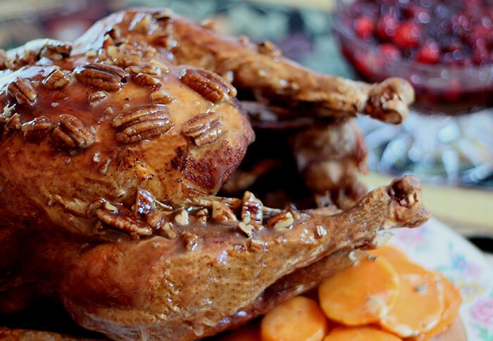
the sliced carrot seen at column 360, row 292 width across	1.5 inches
